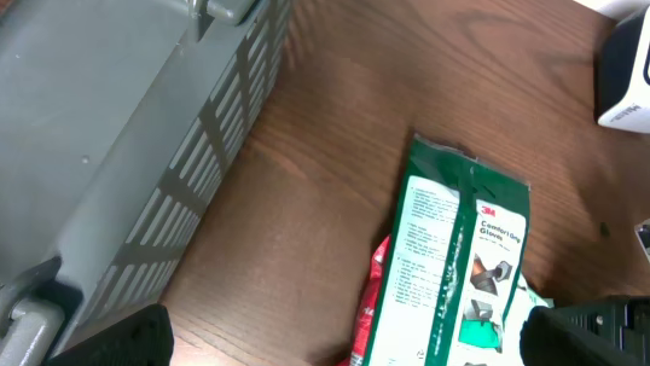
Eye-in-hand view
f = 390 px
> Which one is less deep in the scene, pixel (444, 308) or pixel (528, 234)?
Pixel (444, 308)
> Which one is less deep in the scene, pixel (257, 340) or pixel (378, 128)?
Pixel (257, 340)
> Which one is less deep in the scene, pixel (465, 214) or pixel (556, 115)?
Pixel (465, 214)
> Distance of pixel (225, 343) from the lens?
Approx. 14.0 in
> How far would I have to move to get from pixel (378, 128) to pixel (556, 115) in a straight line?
Approx. 8.5 in
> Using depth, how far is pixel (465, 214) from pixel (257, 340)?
Approx. 8.8 in
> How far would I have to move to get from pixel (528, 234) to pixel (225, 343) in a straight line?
Approx. 12.9 in
